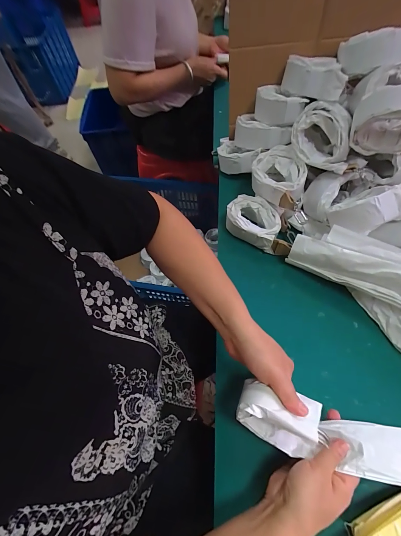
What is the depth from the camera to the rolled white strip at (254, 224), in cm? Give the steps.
Edge pixels: (226, 214), (290, 248)
Physical span across the line of sight ≈ 14.0 cm
Span in the image = sqrt((290 - 226)^2 + (248 - 214)^2) = 72 px
Focal length ≈ 250 px
Distance = focal length * physical span / span in the image = 250 * 14.0 / 72 = 48.6 cm
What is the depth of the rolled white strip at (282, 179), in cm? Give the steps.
Edge pixels: (277, 146), (277, 207)
Physical span across the line of sight ≈ 11.4 cm
Span in the image = 207 - 146 = 61 px
Distance = focal length * physical span / span in the image = 250 * 11.4 / 61 = 46.7 cm
